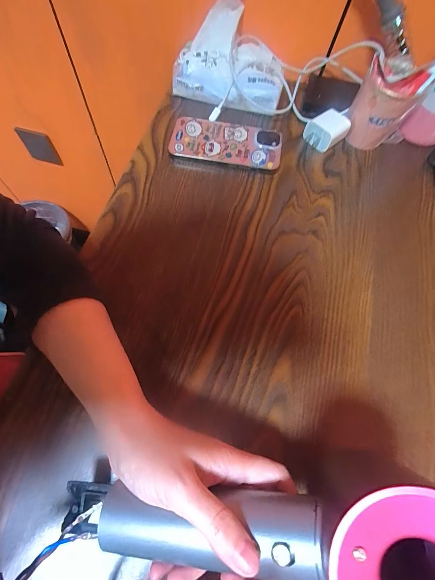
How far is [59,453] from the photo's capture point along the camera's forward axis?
215 mm

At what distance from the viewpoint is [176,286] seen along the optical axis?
28.4cm

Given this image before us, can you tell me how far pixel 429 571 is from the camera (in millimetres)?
136

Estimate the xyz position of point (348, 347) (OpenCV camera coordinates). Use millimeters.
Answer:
(130, 58, 271)

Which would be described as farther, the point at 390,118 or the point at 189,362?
the point at 390,118

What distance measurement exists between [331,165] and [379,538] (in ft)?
1.214

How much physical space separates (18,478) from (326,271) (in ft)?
1.141

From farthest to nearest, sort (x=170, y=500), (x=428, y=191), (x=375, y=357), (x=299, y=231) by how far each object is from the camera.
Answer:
(x=428, y=191), (x=299, y=231), (x=375, y=357), (x=170, y=500)

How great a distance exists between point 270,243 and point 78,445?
27.5cm

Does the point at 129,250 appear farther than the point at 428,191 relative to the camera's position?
No

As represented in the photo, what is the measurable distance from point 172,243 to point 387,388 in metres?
0.260

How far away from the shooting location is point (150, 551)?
15.0 centimetres

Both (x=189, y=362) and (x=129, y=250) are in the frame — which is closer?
(x=189, y=362)

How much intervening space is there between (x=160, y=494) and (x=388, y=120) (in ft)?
1.436

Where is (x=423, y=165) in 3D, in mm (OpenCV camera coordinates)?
(271, -165, 374)

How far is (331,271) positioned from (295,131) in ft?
0.710

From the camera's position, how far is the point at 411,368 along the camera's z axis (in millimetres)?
268

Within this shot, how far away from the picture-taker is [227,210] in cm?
32.1

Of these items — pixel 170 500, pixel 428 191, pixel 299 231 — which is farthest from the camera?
pixel 428 191

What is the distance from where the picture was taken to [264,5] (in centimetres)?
34.8

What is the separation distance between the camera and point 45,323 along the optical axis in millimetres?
202

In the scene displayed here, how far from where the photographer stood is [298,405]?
245mm

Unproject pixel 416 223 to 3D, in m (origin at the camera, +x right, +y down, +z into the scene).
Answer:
(0.240, -0.080, 0.339)
